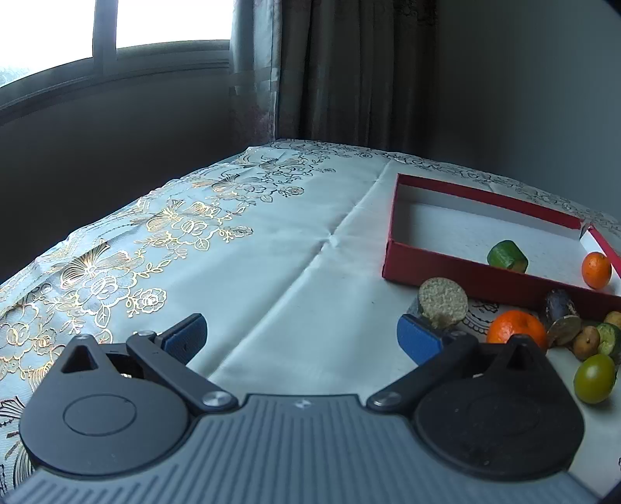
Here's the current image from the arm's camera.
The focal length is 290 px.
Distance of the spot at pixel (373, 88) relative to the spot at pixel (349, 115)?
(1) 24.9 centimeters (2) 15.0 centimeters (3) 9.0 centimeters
2
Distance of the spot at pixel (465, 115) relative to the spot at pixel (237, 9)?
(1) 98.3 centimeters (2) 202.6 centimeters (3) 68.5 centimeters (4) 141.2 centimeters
1
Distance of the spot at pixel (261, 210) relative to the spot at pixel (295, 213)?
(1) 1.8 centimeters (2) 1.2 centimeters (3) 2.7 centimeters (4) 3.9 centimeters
4
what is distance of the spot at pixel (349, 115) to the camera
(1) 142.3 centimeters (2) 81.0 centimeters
2
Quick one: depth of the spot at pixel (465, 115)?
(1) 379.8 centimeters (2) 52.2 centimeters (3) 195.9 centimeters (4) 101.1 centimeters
4
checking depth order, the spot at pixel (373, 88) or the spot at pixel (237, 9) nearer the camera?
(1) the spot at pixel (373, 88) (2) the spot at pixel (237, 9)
2
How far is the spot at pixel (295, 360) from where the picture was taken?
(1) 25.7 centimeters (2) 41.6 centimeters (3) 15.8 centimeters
3
